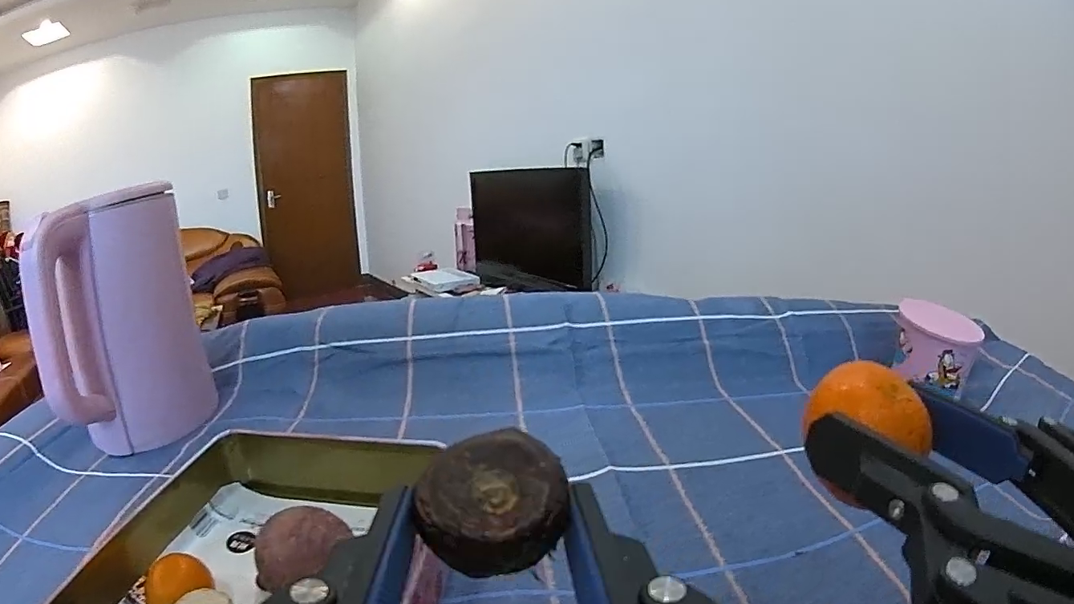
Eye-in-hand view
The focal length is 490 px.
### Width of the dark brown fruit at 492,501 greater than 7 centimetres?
No.

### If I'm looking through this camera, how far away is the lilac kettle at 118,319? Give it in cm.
Approximately 30.0 centimetres.

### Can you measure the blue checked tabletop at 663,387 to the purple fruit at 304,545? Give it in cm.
Approximately 31.7 centimetres.

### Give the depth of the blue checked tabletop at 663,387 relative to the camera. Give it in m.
Approximately 0.398 metres.

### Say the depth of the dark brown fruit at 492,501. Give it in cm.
Approximately 10.5 centimetres.

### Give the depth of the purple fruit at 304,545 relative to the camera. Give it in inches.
Approximately 7.2 inches.

